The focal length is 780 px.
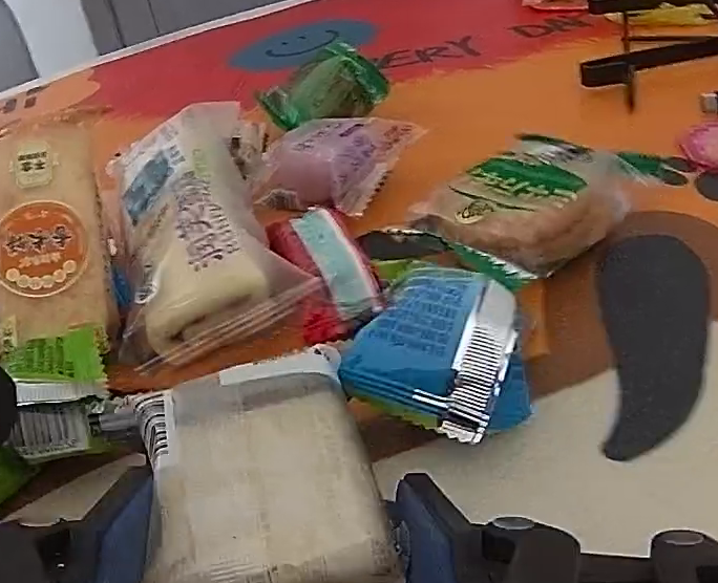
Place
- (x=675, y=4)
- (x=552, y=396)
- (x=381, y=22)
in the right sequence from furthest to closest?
(x=381, y=22) → (x=675, y=4) → (x=552, y=396)

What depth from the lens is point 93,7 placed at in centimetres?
180.9

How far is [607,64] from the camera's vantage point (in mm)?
334

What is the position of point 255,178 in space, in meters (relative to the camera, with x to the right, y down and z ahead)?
(-0.038, -0.042, 0.288)

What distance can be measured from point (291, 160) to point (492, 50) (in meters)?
0.181

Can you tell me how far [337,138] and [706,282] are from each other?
13.8 cm

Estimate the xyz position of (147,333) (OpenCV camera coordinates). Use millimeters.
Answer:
(-61, 12, 222)

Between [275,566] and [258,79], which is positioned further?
[258,79]

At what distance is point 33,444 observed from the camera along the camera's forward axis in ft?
0.583

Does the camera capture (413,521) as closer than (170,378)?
Yes

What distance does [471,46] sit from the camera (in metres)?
0.418

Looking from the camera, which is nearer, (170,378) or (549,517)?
(549,517)

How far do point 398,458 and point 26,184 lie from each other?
143 mm

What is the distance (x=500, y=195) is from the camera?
9.42 inches

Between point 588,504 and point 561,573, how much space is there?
88mm

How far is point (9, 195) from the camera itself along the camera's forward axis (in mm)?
226

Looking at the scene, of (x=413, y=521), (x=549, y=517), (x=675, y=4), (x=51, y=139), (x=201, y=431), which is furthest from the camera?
(x=675, y=4)

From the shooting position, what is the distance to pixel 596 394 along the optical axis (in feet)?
0.632

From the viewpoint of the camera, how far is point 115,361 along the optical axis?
0.229 m

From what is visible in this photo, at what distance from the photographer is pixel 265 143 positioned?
0.332 m

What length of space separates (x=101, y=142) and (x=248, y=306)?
232 mm

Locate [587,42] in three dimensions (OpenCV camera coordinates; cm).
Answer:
(12.6, -13.4, 39.9)

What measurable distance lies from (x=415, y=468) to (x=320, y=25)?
0.390 meters
